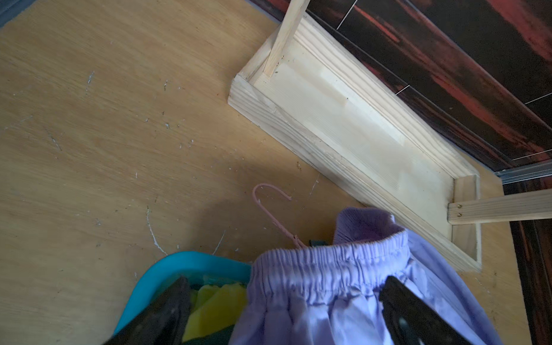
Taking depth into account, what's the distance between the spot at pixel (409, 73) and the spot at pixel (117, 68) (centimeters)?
55.7
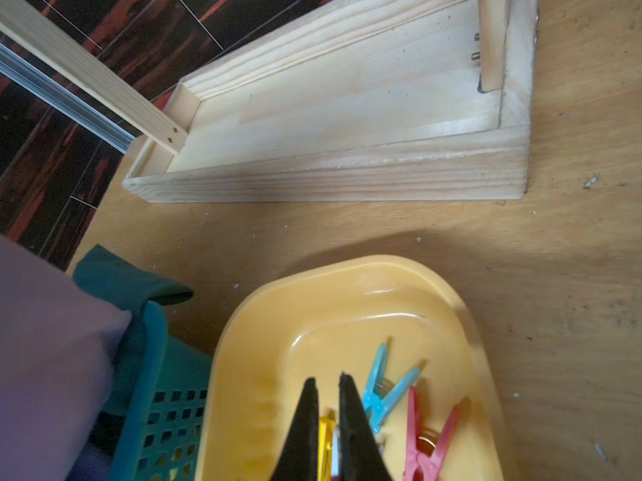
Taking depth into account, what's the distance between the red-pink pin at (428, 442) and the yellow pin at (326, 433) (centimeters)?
11.7
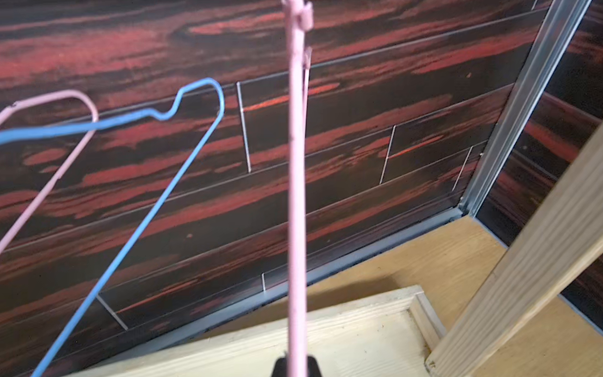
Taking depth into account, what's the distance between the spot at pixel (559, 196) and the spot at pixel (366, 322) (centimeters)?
33.4
